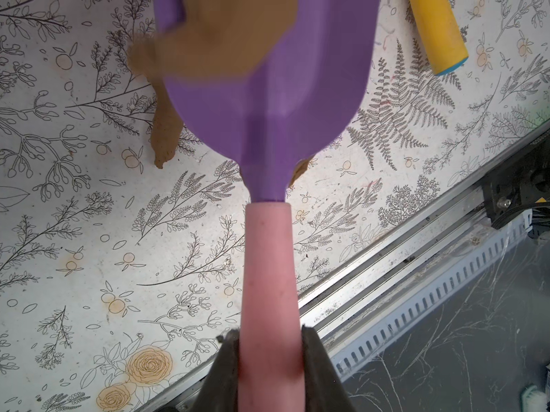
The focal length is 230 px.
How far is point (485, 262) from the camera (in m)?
0.312
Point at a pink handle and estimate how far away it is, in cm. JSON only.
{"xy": [272, 389], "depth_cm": 7.1}
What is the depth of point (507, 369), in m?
0.387
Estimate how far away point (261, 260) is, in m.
0.078
